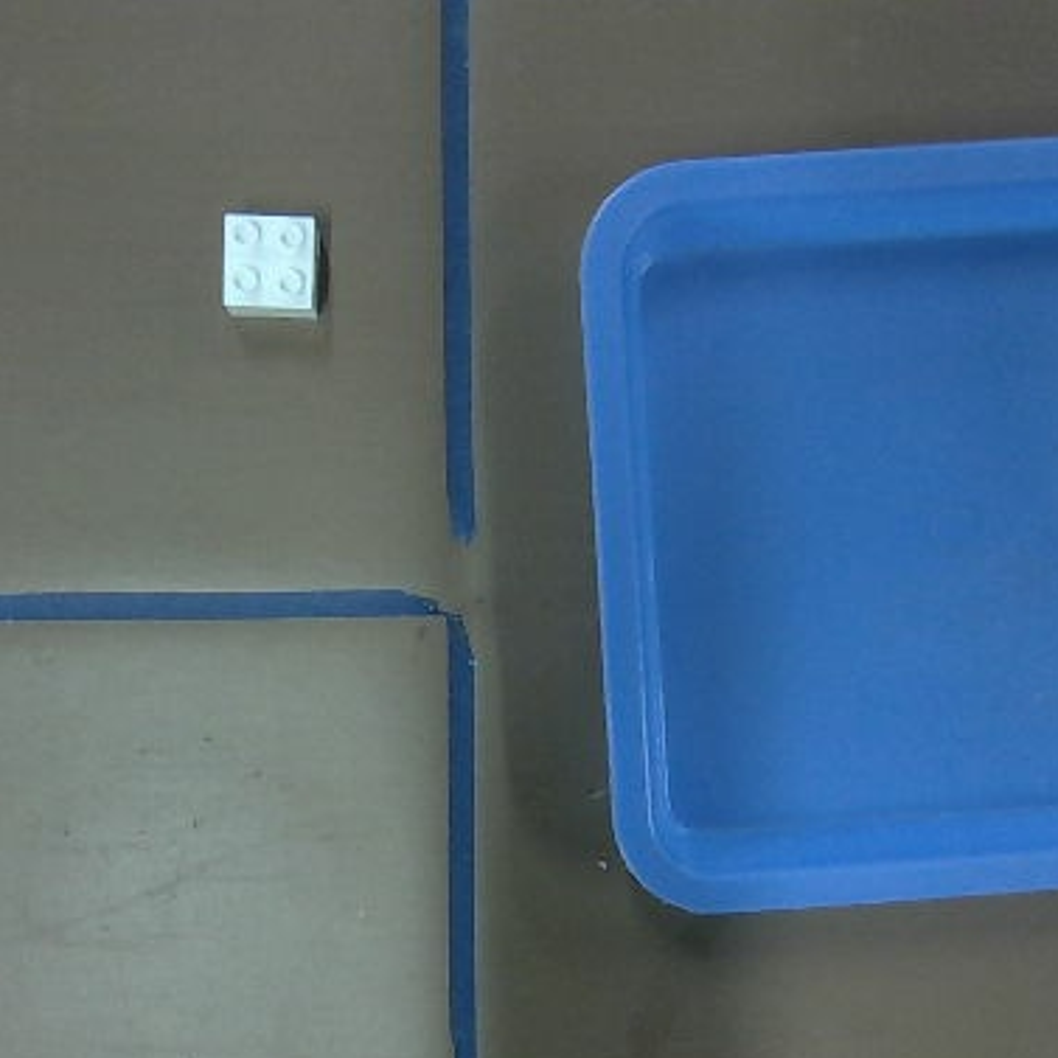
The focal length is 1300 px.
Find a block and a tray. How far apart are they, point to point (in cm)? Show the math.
Block: at (273, 270), depth ≈ 47.3 cm
Tray: at (615, 559), depth ≈ 46.1 cm
Offset across the image ≈ 16.3 cm
Depth offset = 47.3 - 46.1 = 1.2 cm
Distance = √(offset across the image² + depth offset²) = √(16.3² + 1.2²) = 16.3 cm
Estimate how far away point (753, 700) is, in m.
0.496
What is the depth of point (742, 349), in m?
0.484
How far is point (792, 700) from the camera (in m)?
0.496
